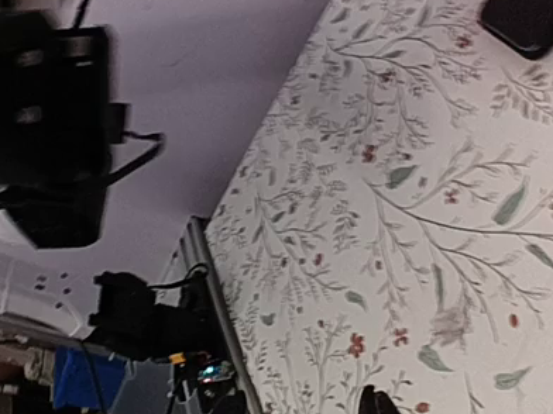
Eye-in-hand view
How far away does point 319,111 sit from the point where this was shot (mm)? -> Approximately 506 millimetres.
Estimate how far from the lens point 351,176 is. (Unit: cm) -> Approximately 42.3 centimetres.
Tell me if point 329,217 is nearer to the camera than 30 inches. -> Yes.
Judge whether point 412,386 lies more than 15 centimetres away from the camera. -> Yes.
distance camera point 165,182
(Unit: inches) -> Approximately 28.0 inches.
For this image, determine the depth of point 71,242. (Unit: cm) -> Approximately 30.8 centimetres.
